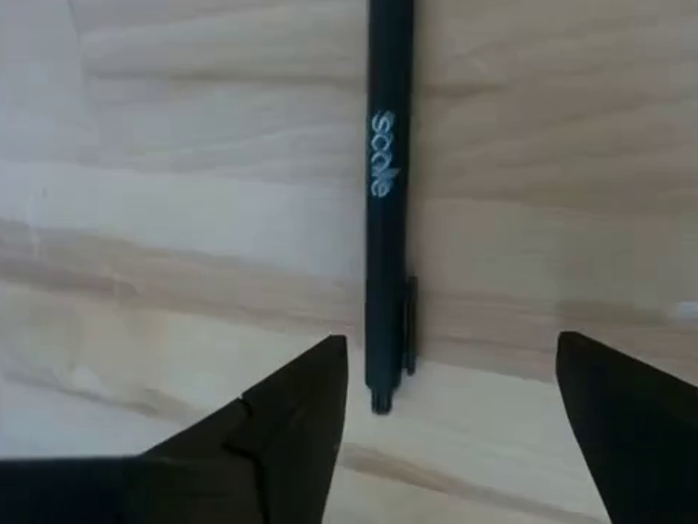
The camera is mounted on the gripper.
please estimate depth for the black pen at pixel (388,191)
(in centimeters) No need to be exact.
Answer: about 12 cm
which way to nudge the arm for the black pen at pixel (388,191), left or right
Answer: left
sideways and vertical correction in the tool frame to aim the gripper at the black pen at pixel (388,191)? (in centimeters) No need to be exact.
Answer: left 1 cm, up 3 cm
